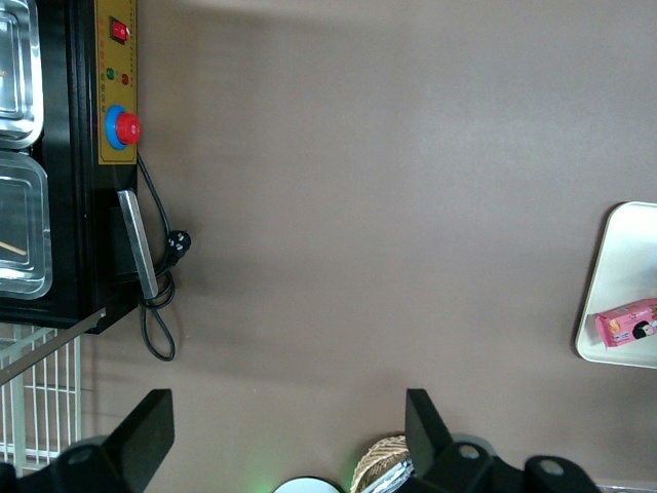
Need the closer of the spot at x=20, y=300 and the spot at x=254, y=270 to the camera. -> The spot at x=20, y=300.
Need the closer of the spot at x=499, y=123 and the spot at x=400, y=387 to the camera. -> The spot at x=499, y=123.
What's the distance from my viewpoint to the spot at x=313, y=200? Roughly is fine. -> 23 inches.
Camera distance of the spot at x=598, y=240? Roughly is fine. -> 23 inches.
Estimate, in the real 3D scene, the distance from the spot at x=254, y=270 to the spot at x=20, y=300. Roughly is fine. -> 12 inches.
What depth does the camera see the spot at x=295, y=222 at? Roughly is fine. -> 24 inches.
